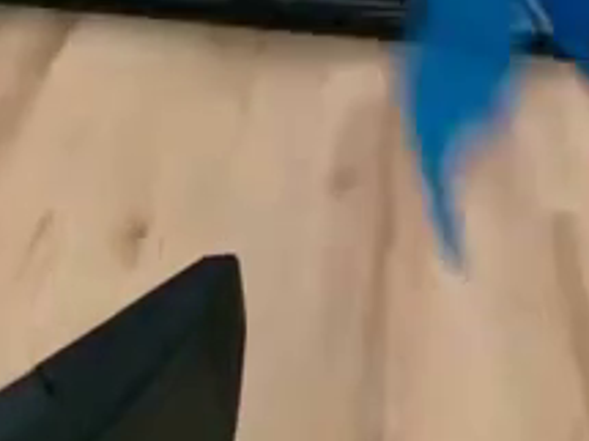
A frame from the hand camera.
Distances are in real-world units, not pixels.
distance between the spot at (x=541, y=234) and the spot at (x=505, y=373):
10.2 centimetres
3D dist the spot at (x=332, y=250) to the spot at (x=220, y=428):
37.5 centimetres
proximity winner the spot at (x=220, y=428) vs the spot at (x=521, y=119):
the spot at (x=220, y=428)
measured distance the spot at (x=521, y=119) to the spot at (x=543, y=130):
1.7 centimetres
more distant: the spot at (x=541, y=234) or the spot at (x=505, y=373):
the spot at (x=541, y=234)
the spot at (x=332, y=250) distance from lens:
47.4 centimetres
the spot at (x=543, y=130) camera depth:
55.8 centimetres
range to the spot at (x=327, y=390):
41.1 centimetres
